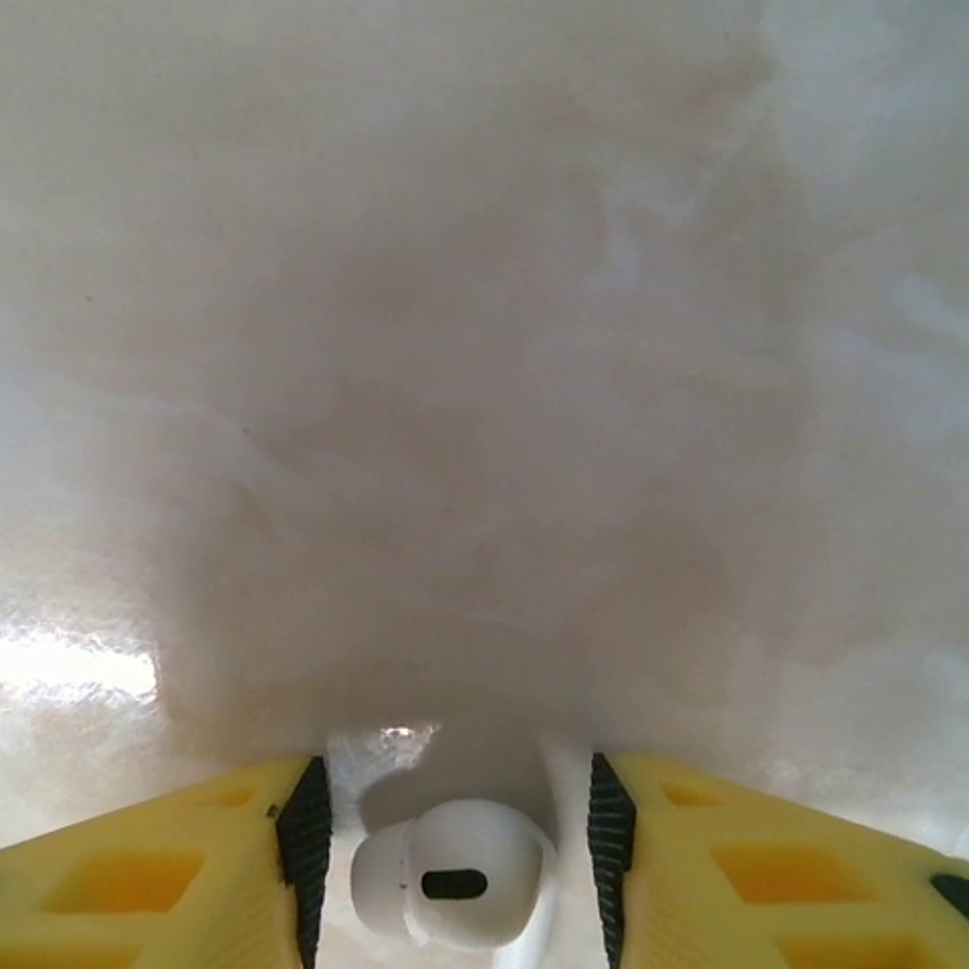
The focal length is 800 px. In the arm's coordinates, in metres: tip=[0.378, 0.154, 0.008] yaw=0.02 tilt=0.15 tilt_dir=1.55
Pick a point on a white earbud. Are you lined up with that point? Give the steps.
White earbud: pixel (455, 873)
Going straight down, the gripper lands at: (462, 793)
Error right in the picture ~ -0.001 m
Error up in the picture ~ -0.003 m
Picture right, in the arm's axes = (cos(yaw), sin(yaw)) = (cos(0.02), sin(0.02)) = (1.000, 0.020)
Picture up, in the arm's axes = (-sin(yaw), cos(yaw)) = (-0.020, 1.000)
Move = error right * picture right + error up * picture up = -0.001 * (1.000, 0.020) + (-0.003) * (-0.020, 1.000) = (-0.001, -0.003) m
New position = tip + move = (0.378, 0.154) + (-0.001, -0.003) = (0.377, 0.151) m
Distance to move = sqrt((-0.001)**2 + (-0.003)**2) = 0.003 m
Lined up (within 0.02 m)? 0.003 < 0.02, so yes
